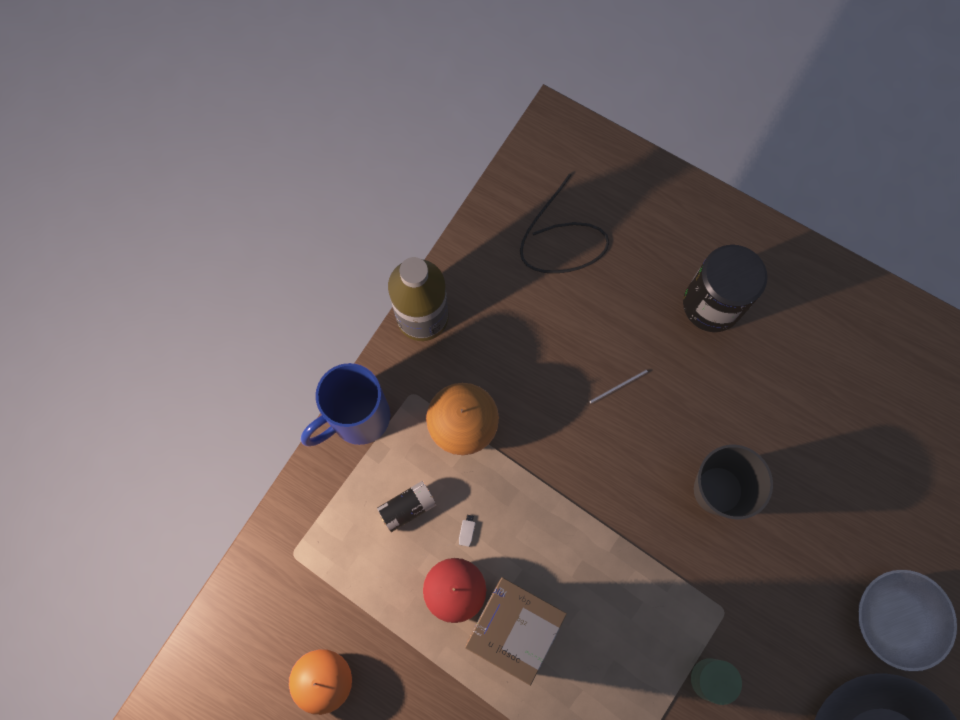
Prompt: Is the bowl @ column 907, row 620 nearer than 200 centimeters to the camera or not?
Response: Yes.

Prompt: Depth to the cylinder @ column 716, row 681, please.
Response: Approx. 99.3 centimeters.

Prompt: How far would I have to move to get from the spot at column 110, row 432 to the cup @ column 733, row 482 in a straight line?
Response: Approx. 117.2 centimeters.

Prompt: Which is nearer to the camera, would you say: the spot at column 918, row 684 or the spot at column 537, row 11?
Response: The spot at column 918, row 684.

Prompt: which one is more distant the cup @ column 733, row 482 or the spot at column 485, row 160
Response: The spot at column 485, row 160.

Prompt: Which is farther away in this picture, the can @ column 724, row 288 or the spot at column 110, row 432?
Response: The spot at column 110, row 432.

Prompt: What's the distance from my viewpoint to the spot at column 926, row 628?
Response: Approx. 104.4 centimeters.

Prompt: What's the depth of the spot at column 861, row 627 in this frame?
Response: Approx. 102.4 centimeters.

